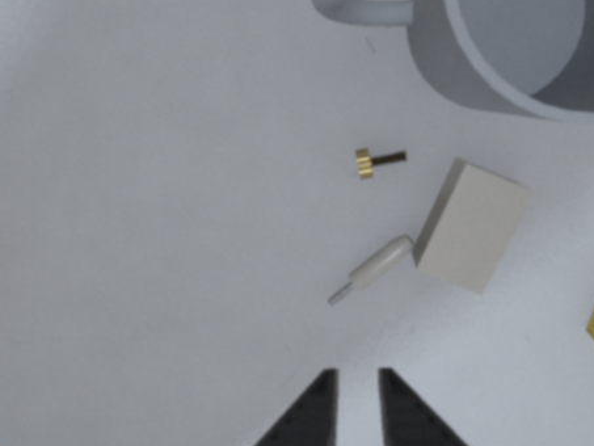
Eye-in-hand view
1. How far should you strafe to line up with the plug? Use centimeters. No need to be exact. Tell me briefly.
Approximately 1 cm to the right.
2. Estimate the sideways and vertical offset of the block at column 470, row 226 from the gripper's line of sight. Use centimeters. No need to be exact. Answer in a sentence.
Slide 5 cm to the right and 1 cm up.
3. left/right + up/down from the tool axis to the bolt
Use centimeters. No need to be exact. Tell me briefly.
Just 1 cm to the right and 4 cm up.
